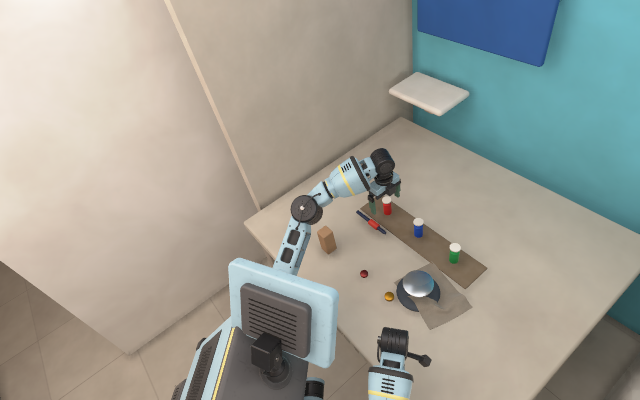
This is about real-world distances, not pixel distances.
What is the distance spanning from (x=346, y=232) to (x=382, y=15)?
1.003 metres

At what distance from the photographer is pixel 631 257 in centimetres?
140.6

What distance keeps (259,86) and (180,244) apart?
1023 mm

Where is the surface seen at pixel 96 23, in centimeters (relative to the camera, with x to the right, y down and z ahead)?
(-79.3, -62.7, 138.4)

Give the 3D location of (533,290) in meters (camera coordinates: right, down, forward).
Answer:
(0.760, 0.322, 1.388)

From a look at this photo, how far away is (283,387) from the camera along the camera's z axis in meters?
1.060

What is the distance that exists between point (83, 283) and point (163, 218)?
18.62 inches

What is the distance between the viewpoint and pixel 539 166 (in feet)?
5.895

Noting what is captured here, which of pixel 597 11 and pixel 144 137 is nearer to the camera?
pixel 597 11

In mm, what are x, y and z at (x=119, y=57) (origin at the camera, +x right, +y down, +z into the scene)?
(-762, -542, 1482)

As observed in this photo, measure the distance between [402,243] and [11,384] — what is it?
245.5 cm

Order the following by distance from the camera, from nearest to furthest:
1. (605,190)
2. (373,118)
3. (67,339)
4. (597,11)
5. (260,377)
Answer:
1. (260,377)
2. (597,11)
3. (605,190)
4. (373,118)
5. (67,339)

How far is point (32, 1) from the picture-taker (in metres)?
1.250

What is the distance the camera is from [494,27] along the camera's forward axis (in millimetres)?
1491

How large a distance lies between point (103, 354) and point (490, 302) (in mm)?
2202

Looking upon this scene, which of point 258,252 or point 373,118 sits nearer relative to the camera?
point 373,118

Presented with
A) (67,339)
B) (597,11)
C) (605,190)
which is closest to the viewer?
(597,11)

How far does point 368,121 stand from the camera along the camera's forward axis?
6.869 ft

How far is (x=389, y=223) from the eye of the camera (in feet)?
5.574

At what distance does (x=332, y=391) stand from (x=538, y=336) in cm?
107.7

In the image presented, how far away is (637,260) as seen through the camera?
1.395 meters

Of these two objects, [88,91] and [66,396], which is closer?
[88,91]

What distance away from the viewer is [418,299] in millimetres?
1420
